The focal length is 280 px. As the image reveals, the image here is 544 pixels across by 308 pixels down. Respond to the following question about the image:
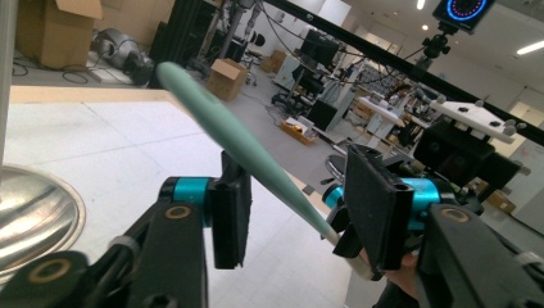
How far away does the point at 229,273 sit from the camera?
0.996 ft

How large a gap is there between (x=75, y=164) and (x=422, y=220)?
0.38m

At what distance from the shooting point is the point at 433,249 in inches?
2.66

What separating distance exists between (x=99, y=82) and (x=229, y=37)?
1773 millimetres

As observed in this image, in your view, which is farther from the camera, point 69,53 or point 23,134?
point 69,53

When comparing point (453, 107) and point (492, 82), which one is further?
point (492, 82)

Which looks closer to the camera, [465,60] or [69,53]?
[69,53]

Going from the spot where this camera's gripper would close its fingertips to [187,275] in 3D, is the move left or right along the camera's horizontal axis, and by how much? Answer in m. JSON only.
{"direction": "left", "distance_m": 0.026}

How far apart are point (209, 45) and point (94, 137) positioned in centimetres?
329.8

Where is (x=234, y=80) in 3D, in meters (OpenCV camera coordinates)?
(-0.361, -0.707, 2.722)

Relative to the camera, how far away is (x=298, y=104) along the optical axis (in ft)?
12.13

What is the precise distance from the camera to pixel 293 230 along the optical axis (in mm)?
433

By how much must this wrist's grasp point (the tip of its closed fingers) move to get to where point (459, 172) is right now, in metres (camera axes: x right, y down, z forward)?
(0.118, 0.007, 0.075)

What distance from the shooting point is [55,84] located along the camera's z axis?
1665 millimetres

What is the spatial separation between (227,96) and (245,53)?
1328 millimetres

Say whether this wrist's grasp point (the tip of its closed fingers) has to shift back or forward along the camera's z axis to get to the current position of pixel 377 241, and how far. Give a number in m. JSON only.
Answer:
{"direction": "back", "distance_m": 0.032}

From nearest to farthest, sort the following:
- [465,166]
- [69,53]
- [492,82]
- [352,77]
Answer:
[465,166]
[69,53]
[352,77]
[492,82]

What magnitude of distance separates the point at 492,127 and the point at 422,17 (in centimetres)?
438.8

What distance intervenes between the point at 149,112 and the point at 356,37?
763mm

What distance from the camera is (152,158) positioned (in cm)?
41.6

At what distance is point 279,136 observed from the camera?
2702 millimetres

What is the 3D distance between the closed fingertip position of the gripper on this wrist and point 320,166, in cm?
245.3

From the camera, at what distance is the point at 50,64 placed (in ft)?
5.78

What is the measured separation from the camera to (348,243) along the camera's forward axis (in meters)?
0.15

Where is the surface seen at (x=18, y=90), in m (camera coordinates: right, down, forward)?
(-0.377, -0.092, 0.412)

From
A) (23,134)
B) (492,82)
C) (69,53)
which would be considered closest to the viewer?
(23,134)

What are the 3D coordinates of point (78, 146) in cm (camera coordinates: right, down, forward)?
(-25.2, -0.7, 36.2)
